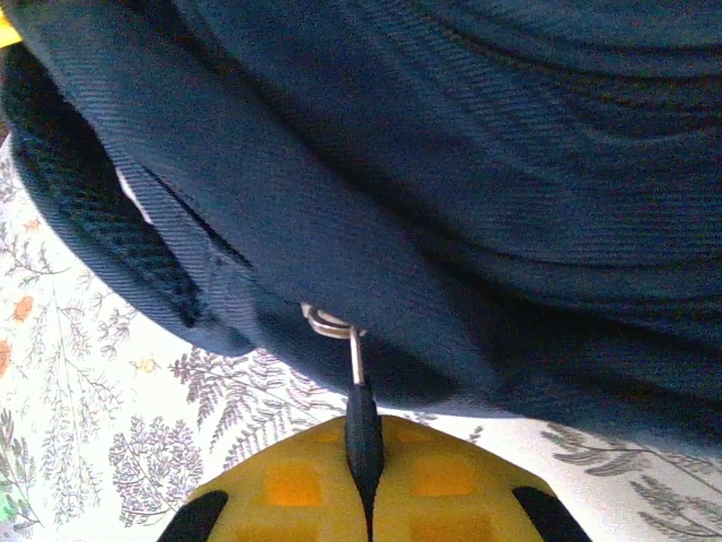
I need to know which of the spot at 463,139 and the spot at 44,96 is farther from the camera.
[a] the spot at 463,139
[b] the spot at 44,96
b
Where along the depth axis is the spot at 315,433, counting from the camera?
[a] 49 mm
[b] 83 mm
b
the spot at 534,90 further than 190 mm from cam
[a] Yes
[b] No
b
For my depth test, please say which of the spot at 88,329 and the spot at 179,29 is the farther object.
[a] the spot at 179,29
[b] the spot at 88,329
b
How far is the spot at 556,112 from me, looking through this camera?
[a] 150 mm
[b] 78 mm
b
Can you estimate how far the spot at 315,433 is from the spot at 556,112?
[a] 36 mm
[b] 51 mm
[c] 104 mm
[d] 73 mm
d
Distance from the spot at 534,90 to the spot at 88,329?
[a] 175 mm
[b] 283 mm
b
